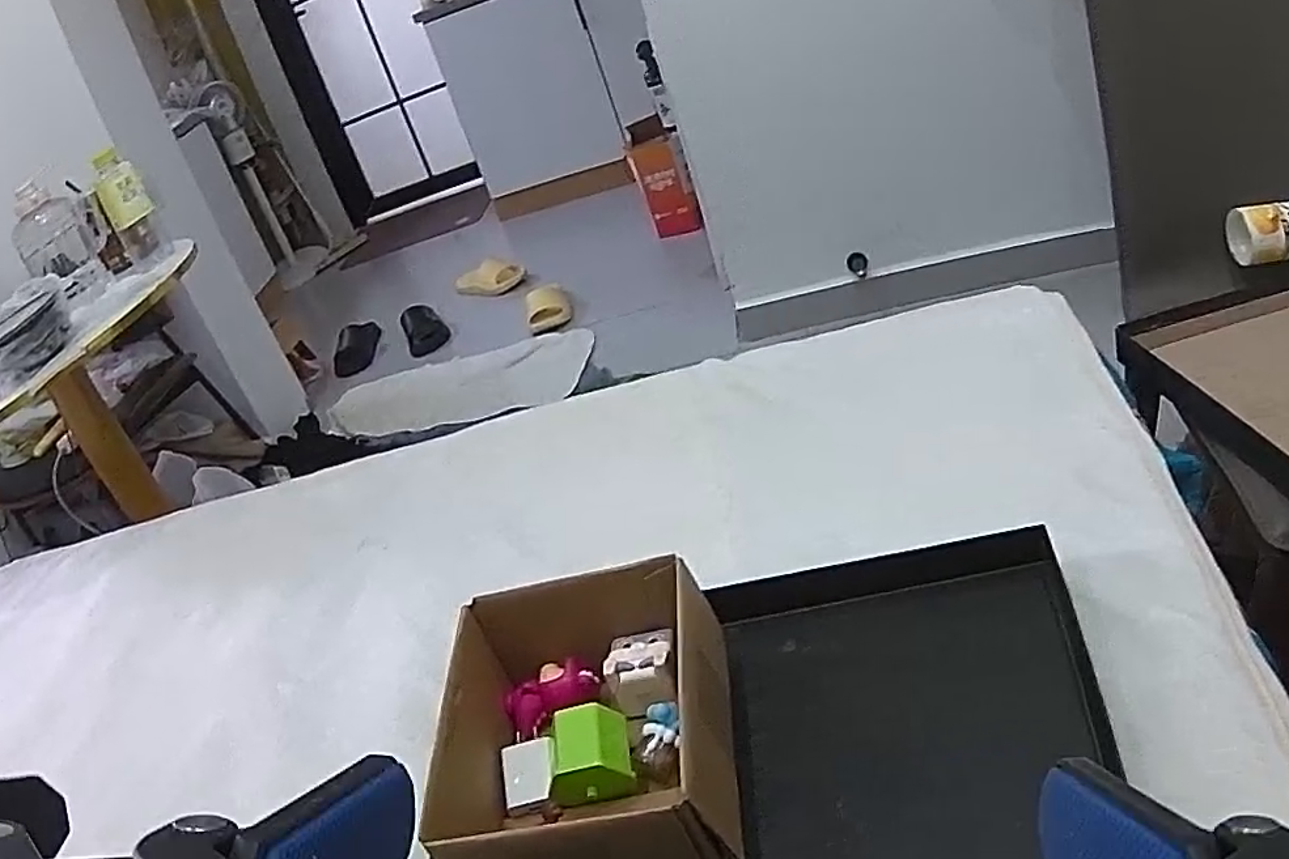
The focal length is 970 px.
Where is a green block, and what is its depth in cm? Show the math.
Position in the image: (596, 751)
Opposite edges: (550, 761), (631, 745)
Span in the image = sqrt((631 - 550)**2 + (761 - 745)**2) = 83 px
True span ~ 5.0 cm
Depth = focal length * true span / span in the image = 970 * 5.0 / 83 = 58.4 cm
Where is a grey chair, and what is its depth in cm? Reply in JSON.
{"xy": [1247, 101], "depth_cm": 83.0}
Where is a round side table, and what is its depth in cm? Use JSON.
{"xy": [56, 349], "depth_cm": 103.1}
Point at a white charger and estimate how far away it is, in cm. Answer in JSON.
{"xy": [524, 774], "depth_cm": 58.4}
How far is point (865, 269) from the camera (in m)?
1.891
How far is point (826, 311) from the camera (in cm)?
193.7
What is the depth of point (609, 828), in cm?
46.0
